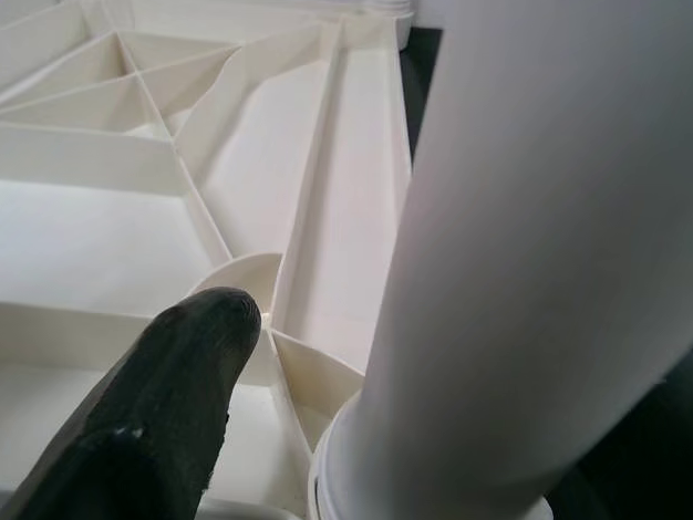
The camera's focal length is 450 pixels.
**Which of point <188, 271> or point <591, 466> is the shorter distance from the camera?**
point <591, 466>

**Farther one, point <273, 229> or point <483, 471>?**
point <273, 229>

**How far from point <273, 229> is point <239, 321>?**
5.1 inches

